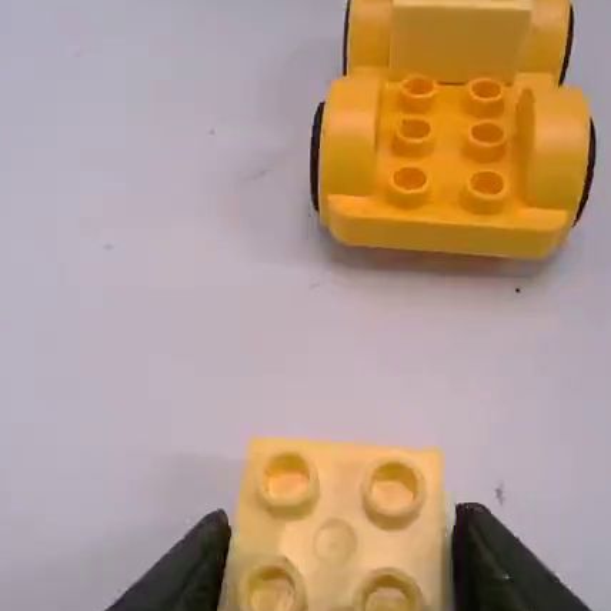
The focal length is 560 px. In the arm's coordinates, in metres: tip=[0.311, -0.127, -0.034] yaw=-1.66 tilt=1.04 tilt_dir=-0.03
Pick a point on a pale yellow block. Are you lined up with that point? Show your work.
Pale yellow block: pixel (333, 543)
Going straight down, the gripper lands at: (346, 538)
Error right in the image ≈ -0.001 m
Error up in the image ≈ -0.005 m
Image right, in the arm's axes = (cos(yaw), sin(yaw)) = (cos(-1.66), sin(-1.66)) = (-0.089, -0.996)
Image up, in the arm's axes = (-sin(yaw), cos(yaw)) = (0.996, -0.089)
Move = error right * image right + error up * image up = -0.001 * (-0.089, -0.996) + (-0.005) * (0.996, -0.089) = (-0.005, 0.001) m
New position = tip + move = (0.311, -0.127) + (-0.005, 0.001) = (0.306, -0.126) m
Distance to move = sqrt((-0.005)^2 + 0.001^2) = 0.005 m
Lined up (within 0.02 m)? 0.005 < 0.02, so yes
